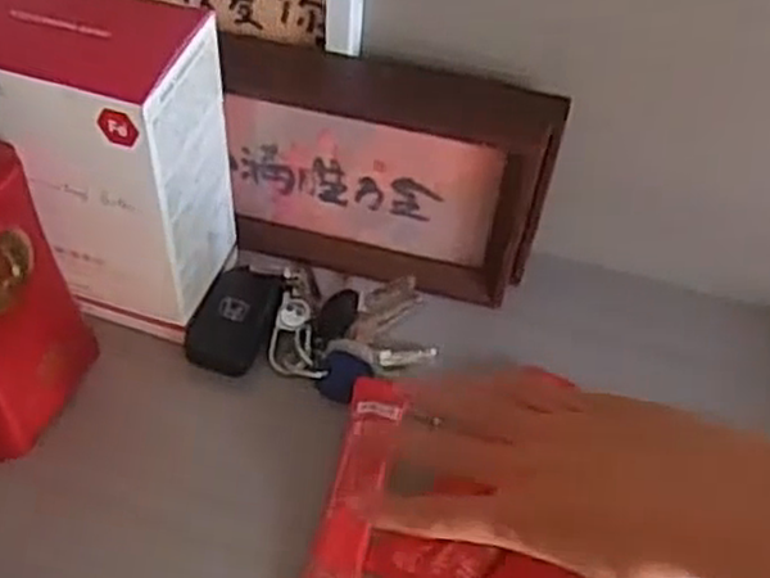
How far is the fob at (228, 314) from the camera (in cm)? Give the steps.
Opposite edges: (248, 266), (216, 373)
Physical size ≈ 6.3 cm
Size in pixels = sqrt((248 - 216)^2 + (373 - 266)^2) = 112 px
Focal length ≈ 940 px
Distance = focal length * physical size / size in pixels = 940 * 6.3 / 112 = 52.9 cm
